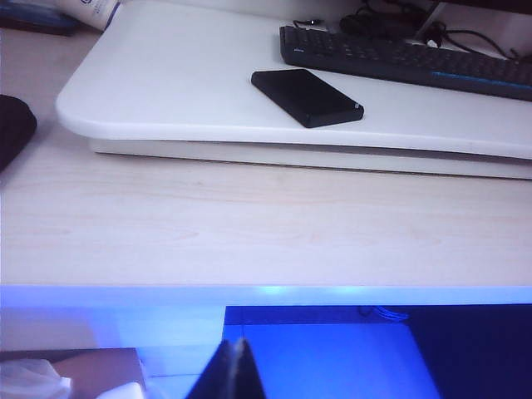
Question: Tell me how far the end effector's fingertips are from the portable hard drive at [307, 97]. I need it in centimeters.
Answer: 35.3 cm

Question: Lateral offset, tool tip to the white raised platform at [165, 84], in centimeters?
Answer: left by 11.0 cm

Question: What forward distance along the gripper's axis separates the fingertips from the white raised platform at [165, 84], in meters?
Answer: 0.354 m

